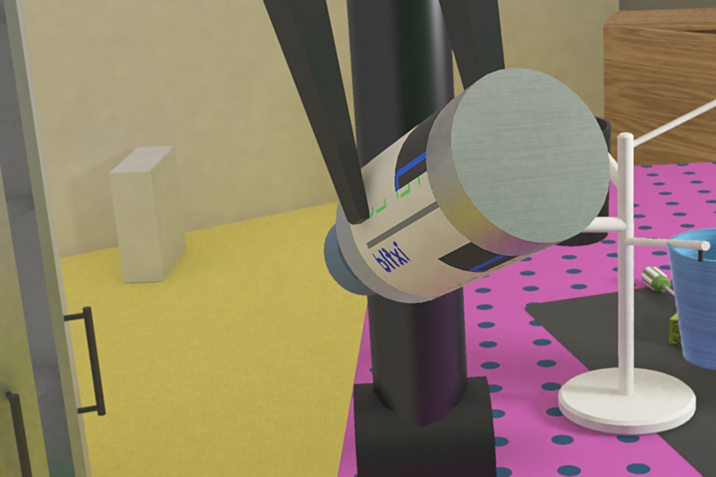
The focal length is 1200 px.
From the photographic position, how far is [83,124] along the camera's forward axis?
4.350m

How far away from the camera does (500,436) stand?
1045mm

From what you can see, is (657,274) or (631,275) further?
(657,274)

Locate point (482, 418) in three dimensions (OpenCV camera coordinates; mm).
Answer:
(79, 114, 762)

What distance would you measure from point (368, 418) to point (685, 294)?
0.299m

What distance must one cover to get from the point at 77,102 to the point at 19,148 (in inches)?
102.61

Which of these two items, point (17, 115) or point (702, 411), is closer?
point (702, 411)

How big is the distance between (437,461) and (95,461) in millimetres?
2201

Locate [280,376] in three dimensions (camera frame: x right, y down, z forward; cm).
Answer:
(-20.8, 37.2, 323.0)

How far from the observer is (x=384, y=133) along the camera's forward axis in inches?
28.12

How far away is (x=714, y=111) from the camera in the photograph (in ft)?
7.570

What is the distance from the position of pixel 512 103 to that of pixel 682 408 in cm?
77.5

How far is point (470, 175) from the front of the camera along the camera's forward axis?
0.316m

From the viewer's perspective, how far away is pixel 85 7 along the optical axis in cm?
425.8

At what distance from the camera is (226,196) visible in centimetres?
468.5

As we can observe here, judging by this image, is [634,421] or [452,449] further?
[634,421]

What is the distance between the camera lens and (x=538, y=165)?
1.068ft
